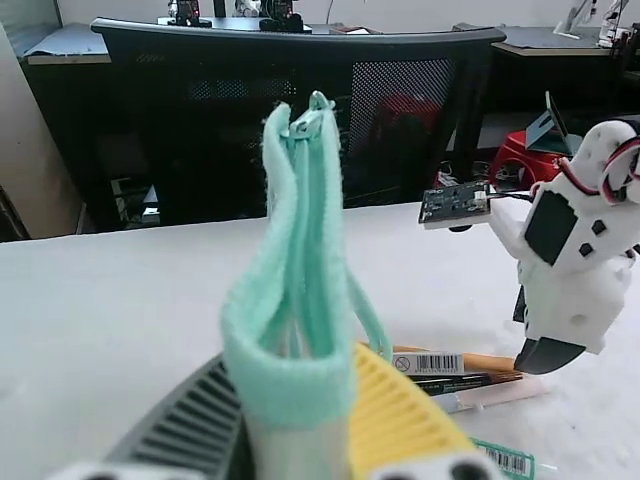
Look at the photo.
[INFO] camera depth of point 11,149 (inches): 38.2
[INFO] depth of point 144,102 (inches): 20.6
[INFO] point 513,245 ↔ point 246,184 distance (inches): 17.9
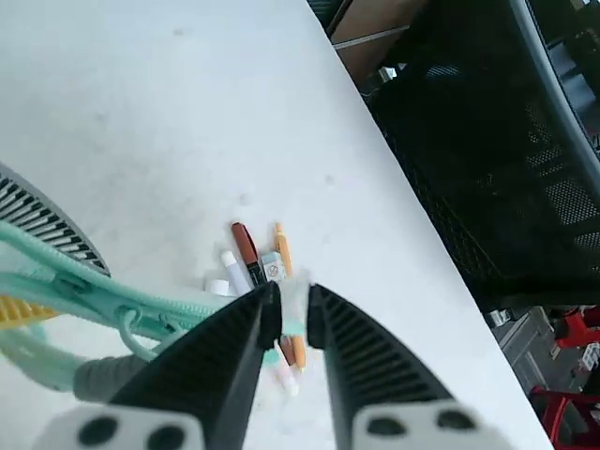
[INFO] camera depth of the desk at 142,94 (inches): 15.6
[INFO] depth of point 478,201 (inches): 25.2
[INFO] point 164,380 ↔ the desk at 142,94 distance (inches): 14.4
